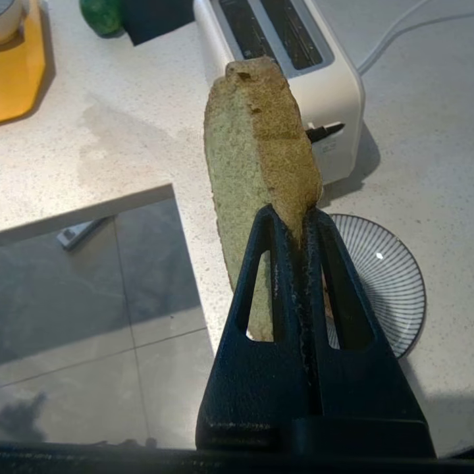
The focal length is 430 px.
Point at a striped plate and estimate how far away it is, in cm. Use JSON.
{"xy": [382, 257], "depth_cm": 47.8}
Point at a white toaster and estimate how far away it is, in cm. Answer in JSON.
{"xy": [250, 28], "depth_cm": 43.9}
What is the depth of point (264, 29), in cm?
43.8
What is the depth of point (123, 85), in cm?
62.8
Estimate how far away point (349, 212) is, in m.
0.526
